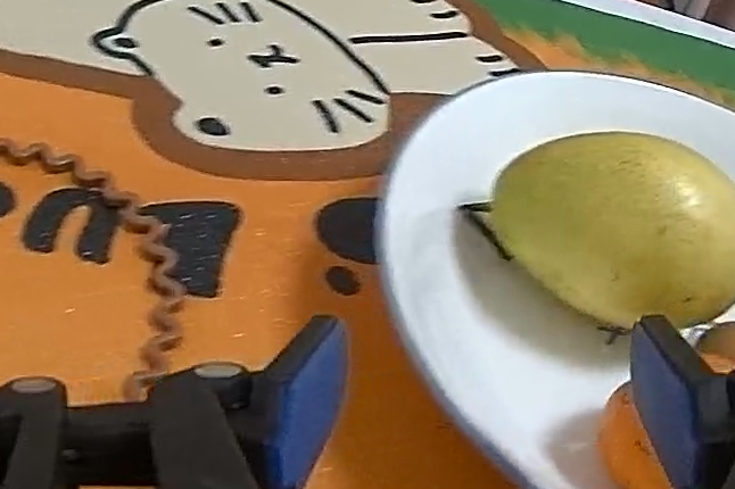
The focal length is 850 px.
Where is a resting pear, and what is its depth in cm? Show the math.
Position in the image: (629, 229)
Endpoints: (579, 310), (670, 140)
Apparent size = sqrt((670 - 579)^2 + (310 - 140)^2) = 193 px
Physical size: about 5.7 cm
Depth = focal length * physical size / apparent size = 850 * 5.7 / 193 = 25.1 cm
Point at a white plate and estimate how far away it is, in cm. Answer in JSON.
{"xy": [522, 372], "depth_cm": 24.0}
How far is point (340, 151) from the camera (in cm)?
30.7
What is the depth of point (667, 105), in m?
0.33
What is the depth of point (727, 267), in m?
0.24
